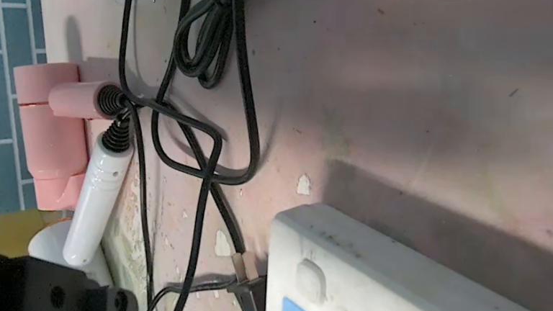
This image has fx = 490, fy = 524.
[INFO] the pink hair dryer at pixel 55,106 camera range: 50.3cm
